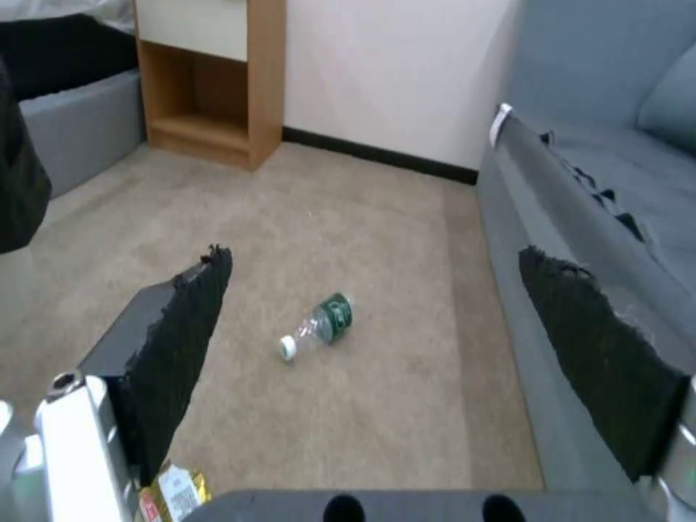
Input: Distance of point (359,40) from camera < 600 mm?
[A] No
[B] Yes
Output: [A] No
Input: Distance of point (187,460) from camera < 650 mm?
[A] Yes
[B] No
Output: [A] Yes
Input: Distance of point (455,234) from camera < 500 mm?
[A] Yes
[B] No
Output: [B] No
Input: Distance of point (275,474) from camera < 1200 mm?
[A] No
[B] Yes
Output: [B] Yes
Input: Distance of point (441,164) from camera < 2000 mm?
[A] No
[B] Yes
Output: [B] Yes
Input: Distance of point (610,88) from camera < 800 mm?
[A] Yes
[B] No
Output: [B] No
